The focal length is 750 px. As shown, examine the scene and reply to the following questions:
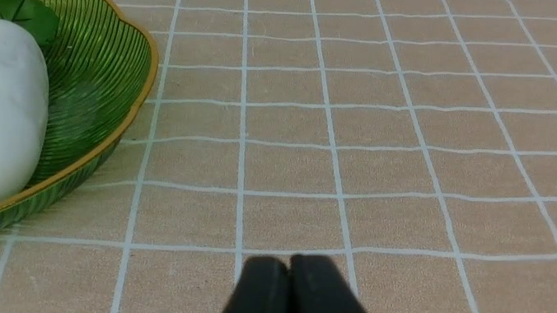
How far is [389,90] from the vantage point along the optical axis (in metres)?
0.438

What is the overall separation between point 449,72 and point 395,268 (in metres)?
0.177

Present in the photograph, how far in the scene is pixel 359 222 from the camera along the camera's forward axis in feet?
1.127

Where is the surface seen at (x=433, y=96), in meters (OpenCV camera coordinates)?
(0.090, -0.035, 0.436)

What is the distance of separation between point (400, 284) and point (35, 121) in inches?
6.84

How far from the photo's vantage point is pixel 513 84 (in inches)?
17.78

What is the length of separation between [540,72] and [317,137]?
16.2cm

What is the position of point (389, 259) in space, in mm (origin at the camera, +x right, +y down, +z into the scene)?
(48, 45, 327)

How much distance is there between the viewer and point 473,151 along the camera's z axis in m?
0.394

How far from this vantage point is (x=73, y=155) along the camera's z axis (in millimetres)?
357

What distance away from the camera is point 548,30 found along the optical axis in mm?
509

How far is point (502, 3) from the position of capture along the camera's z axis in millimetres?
543

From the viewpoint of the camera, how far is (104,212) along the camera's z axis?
0.336 meters

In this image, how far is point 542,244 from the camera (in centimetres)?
34.0

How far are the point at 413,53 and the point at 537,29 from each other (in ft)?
0.327

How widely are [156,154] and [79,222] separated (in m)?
0.059

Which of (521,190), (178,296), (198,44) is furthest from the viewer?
(198,44)

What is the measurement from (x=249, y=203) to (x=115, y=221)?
0.200ft

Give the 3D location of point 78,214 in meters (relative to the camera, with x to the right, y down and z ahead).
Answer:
(-0.089, 0.026, 0.333)

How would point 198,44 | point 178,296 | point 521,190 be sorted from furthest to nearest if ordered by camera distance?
point 198,44 > point 521,190 > point 178,296

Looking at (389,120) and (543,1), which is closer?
(389,120)

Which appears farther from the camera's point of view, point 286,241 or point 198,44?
point 198,44

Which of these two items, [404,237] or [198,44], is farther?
[198,44]
